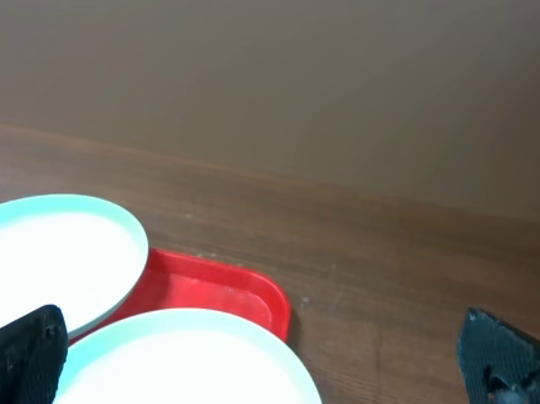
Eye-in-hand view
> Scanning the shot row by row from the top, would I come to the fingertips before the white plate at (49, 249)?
No.
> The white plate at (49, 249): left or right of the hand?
Left.
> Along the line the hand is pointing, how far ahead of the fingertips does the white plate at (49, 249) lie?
About 0.253 m.
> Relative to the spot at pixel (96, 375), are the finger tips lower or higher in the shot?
Higher.
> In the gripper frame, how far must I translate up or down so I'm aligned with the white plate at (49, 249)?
0.155 m down.
